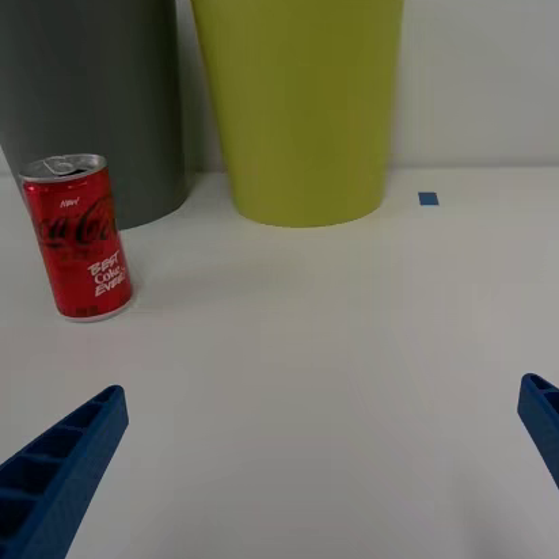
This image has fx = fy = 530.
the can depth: 334 millimetres
